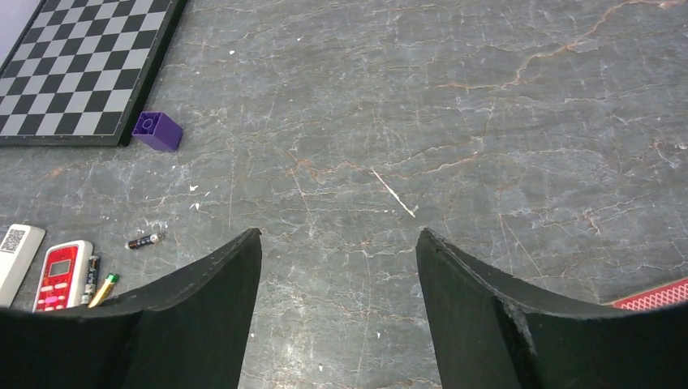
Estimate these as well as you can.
the brownish-gold battery at (104, 289) left or right of hand = left
finger-to-dark battery at (144, 241) gap (millimeters) = 321
remaining stroke from fingertips to the brownish-gold battery at (104, 289) (millimeters) = 77
